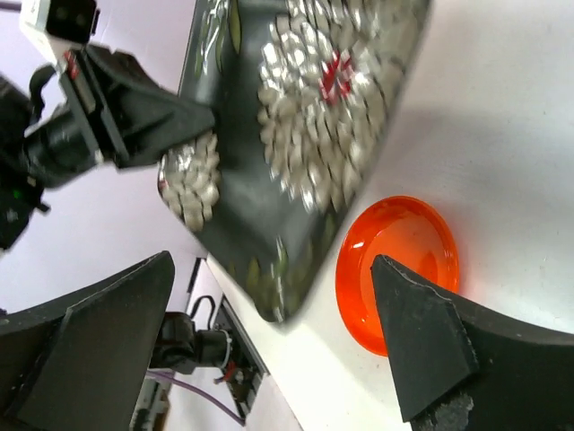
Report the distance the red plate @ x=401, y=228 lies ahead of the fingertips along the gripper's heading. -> 131 millimeters
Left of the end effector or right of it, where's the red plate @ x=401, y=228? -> right
